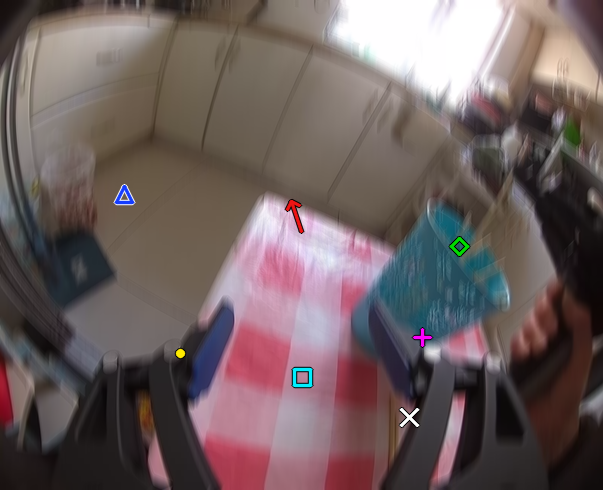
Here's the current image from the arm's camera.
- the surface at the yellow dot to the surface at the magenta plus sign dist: 21 cm.
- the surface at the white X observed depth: 19 cm.
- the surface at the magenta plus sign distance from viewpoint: 19 cm.
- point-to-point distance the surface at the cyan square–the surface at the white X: 15 cm.
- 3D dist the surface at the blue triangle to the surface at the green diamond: 111 cm.
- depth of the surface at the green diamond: 24 cm.
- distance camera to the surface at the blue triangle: 77 cm.
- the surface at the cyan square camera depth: 20 cm.
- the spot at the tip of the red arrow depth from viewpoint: 118 cm.
